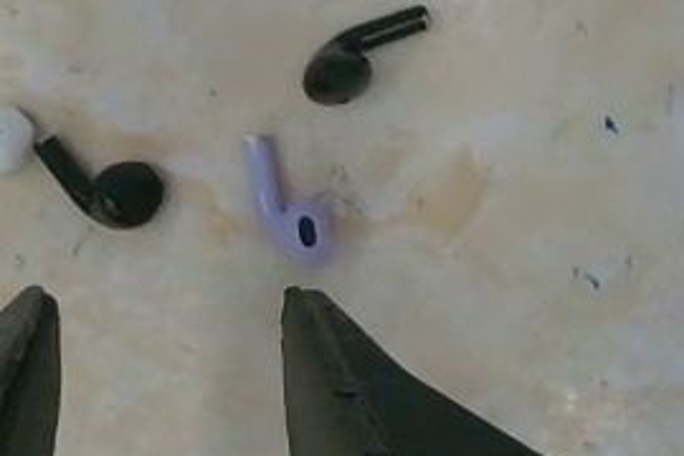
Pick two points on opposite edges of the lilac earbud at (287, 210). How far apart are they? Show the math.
True span ≈ 3.1 cm
Endpoints: (245, 158), (328, 260)
Span in the image = √((328 − 245)² + (260 − 158)²) = 132 px
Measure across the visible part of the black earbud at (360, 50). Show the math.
True span ≈ 2.8 cm
Endpoints: (313, 97), (402, 11)
Span in the image = √((402 − 313)² + (97 − 11)²) = 124 px
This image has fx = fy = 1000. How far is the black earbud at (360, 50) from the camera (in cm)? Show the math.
Distance = focal length × true span ÷ span in the image = 1000 × 2.8 ÷ 124 = 22.6 cm
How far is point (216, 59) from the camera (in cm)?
23.2
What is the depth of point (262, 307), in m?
0.226
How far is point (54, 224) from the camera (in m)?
0.234
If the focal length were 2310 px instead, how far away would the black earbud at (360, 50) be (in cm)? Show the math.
Distance = focal length × true span ÷ span in the image = 2310 × 2.8 ÷ 124 = 52.2 cm
